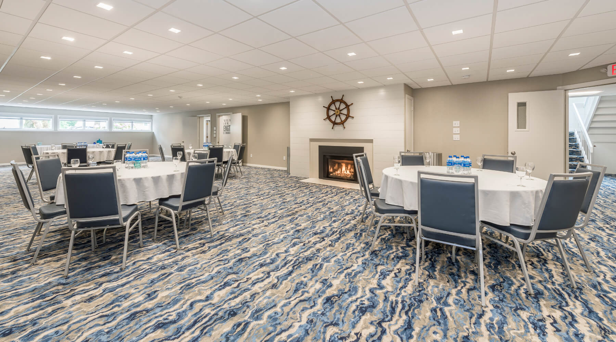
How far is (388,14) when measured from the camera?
290 centimetres

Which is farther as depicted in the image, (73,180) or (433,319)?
(73,180)

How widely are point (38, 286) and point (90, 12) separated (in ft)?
9.14

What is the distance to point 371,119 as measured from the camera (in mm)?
6926

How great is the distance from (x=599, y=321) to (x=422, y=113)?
5961 mm

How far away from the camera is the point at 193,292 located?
212 cm

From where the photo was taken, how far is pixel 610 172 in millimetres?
8359

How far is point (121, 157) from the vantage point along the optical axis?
8078 mm

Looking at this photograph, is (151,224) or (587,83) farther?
(587,83)

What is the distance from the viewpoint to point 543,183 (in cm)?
260

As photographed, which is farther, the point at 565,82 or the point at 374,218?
the point at 565,82

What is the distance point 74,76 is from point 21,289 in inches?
218

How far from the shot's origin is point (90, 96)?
869 centimetres

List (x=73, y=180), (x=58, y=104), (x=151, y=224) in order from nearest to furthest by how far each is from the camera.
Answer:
(x=73, y=180) < (x=151, y=224) < (x=58, y=104)

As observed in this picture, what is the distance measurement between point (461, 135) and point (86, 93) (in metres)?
10.9

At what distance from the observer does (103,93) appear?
812 cm

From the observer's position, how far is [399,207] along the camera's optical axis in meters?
2.85

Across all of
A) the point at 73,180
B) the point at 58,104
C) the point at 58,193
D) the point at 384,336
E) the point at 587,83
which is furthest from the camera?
the point at 58,104

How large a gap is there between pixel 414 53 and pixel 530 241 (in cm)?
323

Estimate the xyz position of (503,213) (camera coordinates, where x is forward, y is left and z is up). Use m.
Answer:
(2.22, -1.65, -0.36)

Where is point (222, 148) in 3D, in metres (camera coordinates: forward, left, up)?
(7.16, 2.34, 0.62)

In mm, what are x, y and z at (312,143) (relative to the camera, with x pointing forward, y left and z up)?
(8203, -155, 850)

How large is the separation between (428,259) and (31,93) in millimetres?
11568
